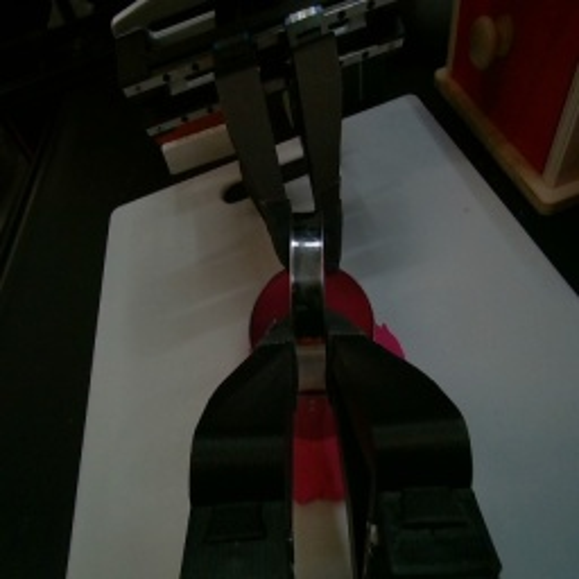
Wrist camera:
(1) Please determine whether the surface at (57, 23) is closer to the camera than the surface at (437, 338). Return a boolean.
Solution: False
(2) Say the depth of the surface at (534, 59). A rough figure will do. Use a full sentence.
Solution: The distance between the lens and the surface at (534, 59) is 20 cm.
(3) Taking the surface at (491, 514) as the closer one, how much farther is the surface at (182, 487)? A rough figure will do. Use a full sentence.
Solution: The offset in depth of the surface at (182, 487) relative to the surface at (491, 514) is 3 cm.
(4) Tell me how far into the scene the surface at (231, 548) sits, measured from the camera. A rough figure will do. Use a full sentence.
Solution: Relative to the camera, the surface at (231, 548) sits at a depth of 7 cm.
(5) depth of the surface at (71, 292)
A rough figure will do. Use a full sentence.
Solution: The surface at (71, 292) lies at roughly 26 cm from the camera.
